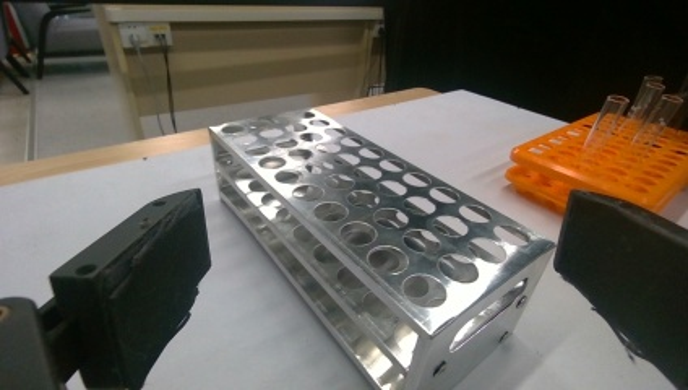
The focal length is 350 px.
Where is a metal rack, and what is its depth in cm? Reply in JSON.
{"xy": [411, 267], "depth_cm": 16.4}
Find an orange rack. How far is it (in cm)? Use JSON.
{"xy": [552, 169], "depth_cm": 32.6}
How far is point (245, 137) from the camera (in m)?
0.279
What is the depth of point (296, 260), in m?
0.240
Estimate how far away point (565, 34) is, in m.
1.068
